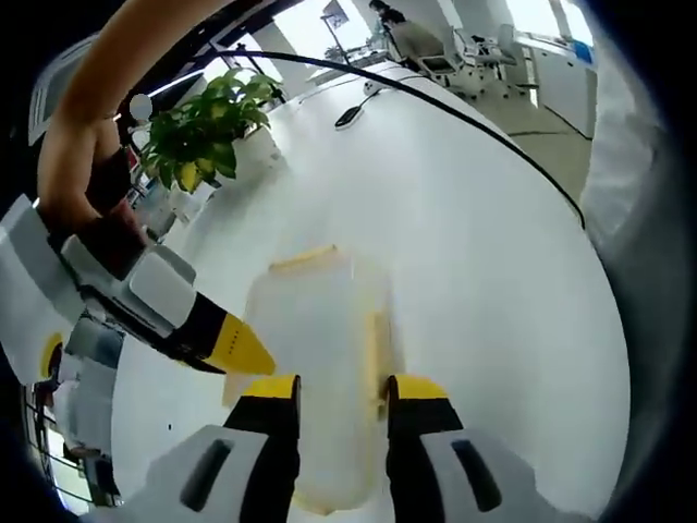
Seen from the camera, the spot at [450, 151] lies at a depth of 28.4 cm.
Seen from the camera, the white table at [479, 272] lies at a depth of 18.2 cm.
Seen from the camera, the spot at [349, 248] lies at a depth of 26.6 cm.
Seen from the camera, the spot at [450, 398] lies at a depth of 14.1 cm.
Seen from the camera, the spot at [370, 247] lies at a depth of 25.3 cm.
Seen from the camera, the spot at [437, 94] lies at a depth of 42.6 cm.
